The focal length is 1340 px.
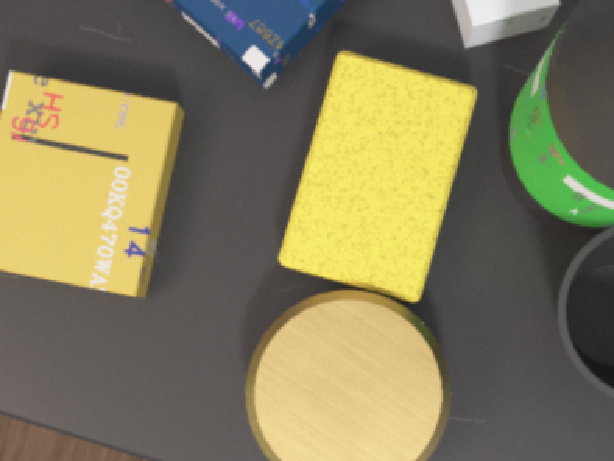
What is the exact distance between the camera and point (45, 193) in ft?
1.882

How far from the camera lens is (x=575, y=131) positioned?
413 mm

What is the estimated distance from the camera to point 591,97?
39.5 cm

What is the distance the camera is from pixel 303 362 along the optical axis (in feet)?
1.818

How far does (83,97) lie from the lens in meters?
0.576

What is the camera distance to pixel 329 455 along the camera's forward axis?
0.551 meters

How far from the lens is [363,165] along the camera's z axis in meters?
0.568

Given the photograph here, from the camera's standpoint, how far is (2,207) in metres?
0.574
